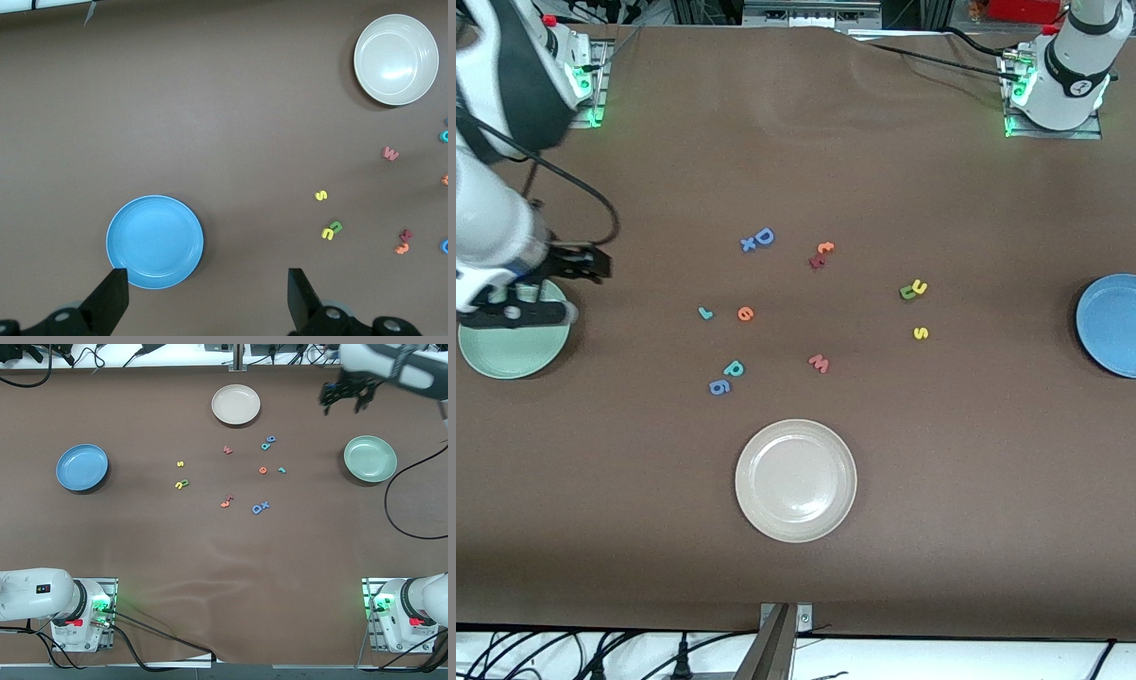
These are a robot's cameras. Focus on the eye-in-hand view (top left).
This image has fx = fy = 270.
Query: right shift needed to reach the blue plate at (155,241)? Return JSON.
Result: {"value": false}
Query: How much does the wrist need to advance for the fingertips to be even with the blue plate at (155,241)? I need it in cm. Return JSON.
Result: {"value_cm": 40.5}
